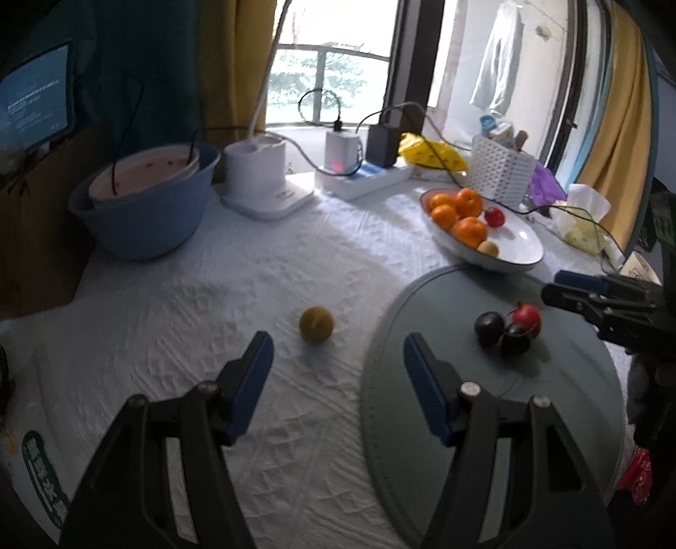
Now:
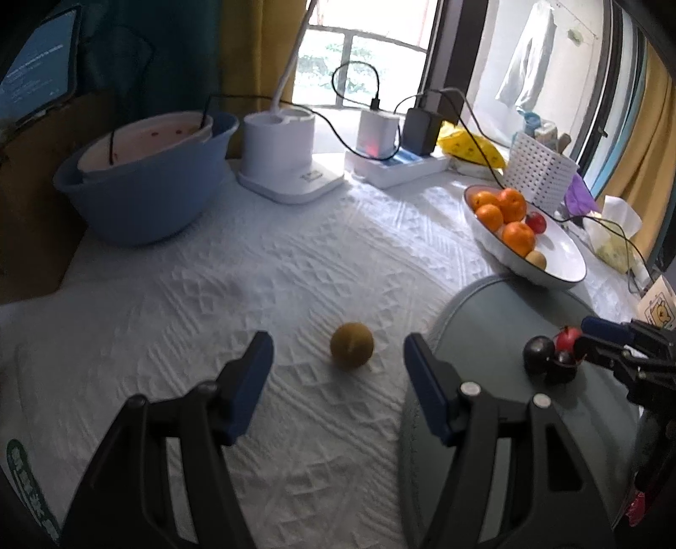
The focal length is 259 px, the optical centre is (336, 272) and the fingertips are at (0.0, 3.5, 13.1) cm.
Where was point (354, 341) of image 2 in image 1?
[316, 320]
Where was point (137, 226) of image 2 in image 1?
[142, 243]
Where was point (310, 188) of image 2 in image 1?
[284, 205]
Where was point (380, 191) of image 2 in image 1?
[346, 203]
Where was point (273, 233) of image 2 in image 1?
[254, 244]
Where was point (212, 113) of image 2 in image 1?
[198, 146]
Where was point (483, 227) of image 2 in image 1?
[436, 225]
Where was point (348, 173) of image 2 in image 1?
[317, 190]
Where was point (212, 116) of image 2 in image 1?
[198, 149]
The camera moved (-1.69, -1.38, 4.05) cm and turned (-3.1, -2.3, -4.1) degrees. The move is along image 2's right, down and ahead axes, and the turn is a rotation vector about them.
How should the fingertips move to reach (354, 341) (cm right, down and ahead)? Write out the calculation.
Match in image 1: (316, 320)
Lens distortion: small
With the camera's turn undone = (316, 320) rotated by (3.1, 2.3, 4.1) degrees = (324, 304)
Disparity in y = 304 − 341 = -37 px
Pixels from centre = 304 − 272 = 32 px
Depth = (focal length × move down − pixels from centre × move ahead) / disparity = (259 × (-1.38) − 32 × 4.05) / (-37) = (-357.42 − 129.6) / (-37) = -487.02 / (-37) = 13.2 cm
Right of the camera = (x − centre x) × depth / focal length = (354 − 336) × 13.2 / 259 = 0.9 cm
Down from the camera = (y − centre y) × depth / focal length = (341 − 272) × 13.2 / 259 = 3.5 cm
From the fingertips = (right, down, depth) − fingertips = (0.9, 3.5, 13.2) − (0.0, 3.5, 13.1) = (0.9, 0.0, 0.1) cm
Between the fingers? yes
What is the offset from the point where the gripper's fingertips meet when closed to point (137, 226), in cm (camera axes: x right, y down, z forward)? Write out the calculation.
Match in image 1: (142, 243)
Lens distortion: too large to triangulate
Estimated depth ≈ 14.2 cm
Right of the camera ≈ -14.1 cm
Down from the camera ≈ -3.3 cm
From the fingertips = (right, down, depth) − fingertips = (-14.1, -3.3, 14.2) − (0.0, 3.5, 13.1) = (-14.1, -6.8, 1.1) cm
Between the fingers? no
